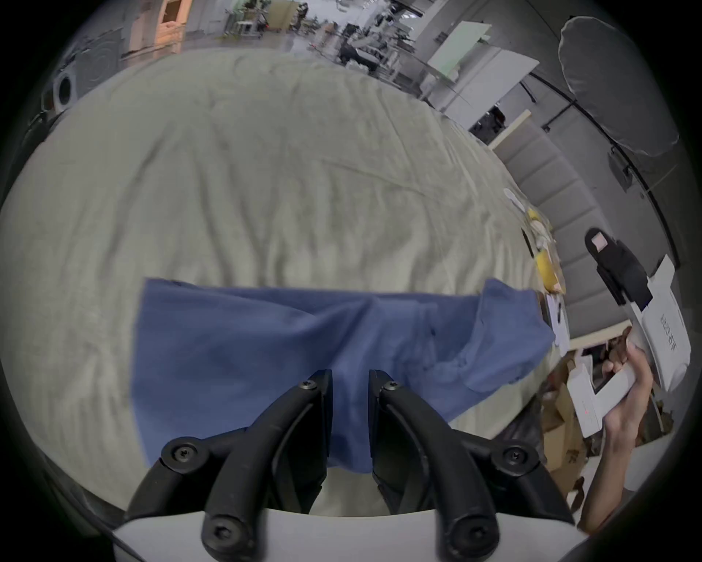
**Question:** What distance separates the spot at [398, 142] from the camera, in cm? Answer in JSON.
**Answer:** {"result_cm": 32.0}

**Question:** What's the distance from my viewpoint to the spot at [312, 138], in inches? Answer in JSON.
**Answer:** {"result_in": 8.8}

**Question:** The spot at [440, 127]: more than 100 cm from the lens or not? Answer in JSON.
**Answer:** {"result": false}

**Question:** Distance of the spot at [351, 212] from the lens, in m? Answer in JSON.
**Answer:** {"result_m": 0.202}

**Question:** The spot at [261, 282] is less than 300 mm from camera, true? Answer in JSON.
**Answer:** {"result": true}

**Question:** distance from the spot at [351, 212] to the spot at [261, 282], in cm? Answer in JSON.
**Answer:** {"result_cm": 11.4}

